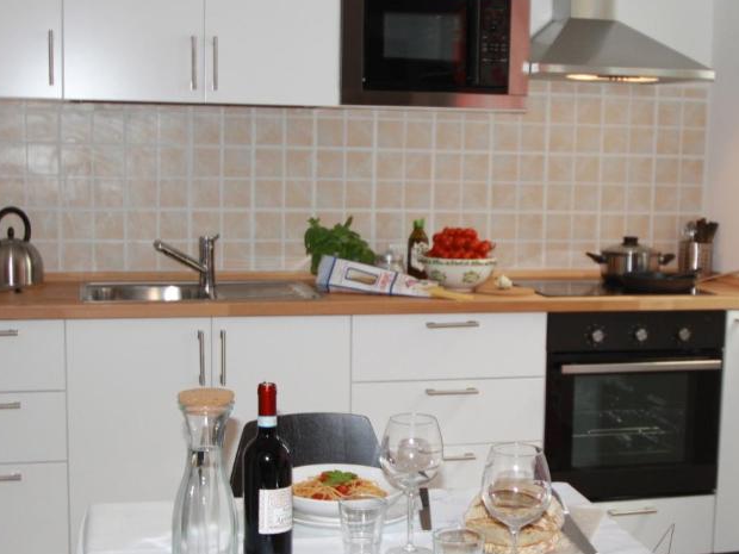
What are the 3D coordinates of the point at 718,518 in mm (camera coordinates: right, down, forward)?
(1123, 780, 3828)

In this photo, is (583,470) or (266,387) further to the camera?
(583,470)

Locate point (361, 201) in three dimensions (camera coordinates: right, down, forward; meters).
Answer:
(-0.03, -0.25, 4.12)

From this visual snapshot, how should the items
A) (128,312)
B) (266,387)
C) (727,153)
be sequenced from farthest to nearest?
(727,153)
(128,312)
(266,387)

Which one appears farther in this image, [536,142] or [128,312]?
[536,142]

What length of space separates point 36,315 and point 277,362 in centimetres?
67

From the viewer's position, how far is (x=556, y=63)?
375 centimetres

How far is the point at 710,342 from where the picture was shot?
376 cm

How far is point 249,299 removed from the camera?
356 cm

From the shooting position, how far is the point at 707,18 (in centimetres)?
426

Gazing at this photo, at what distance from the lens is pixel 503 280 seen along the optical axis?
382 cm

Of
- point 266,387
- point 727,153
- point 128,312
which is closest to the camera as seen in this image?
point 266,387

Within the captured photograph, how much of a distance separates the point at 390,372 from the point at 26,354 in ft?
3.35

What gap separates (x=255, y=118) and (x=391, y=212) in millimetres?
551

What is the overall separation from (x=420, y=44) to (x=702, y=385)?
1.38 metres

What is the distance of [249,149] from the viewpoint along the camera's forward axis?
4029 mm

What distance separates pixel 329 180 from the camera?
409 centimetres

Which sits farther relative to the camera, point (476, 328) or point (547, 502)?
point (476, 328)

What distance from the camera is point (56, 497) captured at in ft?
11.3

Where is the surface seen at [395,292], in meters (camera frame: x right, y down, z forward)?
(0.08, 0.05, 3.65)

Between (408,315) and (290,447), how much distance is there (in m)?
1.07

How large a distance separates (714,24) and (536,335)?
142 centimetres

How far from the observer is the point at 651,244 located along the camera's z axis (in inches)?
172
